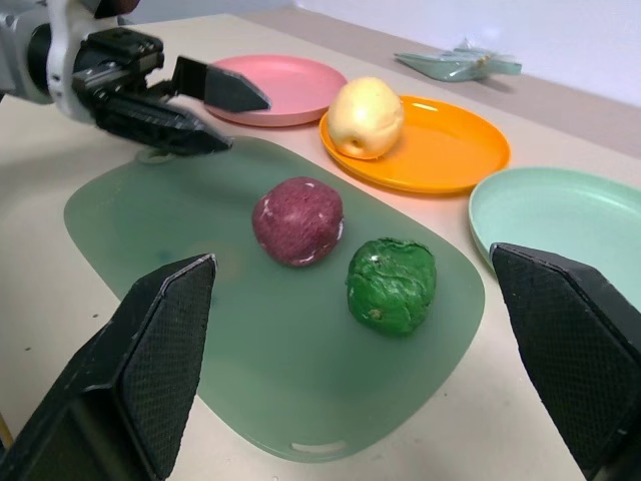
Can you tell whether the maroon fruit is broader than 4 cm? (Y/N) Y
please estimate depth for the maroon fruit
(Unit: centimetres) 26.5 cm
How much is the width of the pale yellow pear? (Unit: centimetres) 7.2 cm
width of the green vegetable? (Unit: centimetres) 5.0 cm
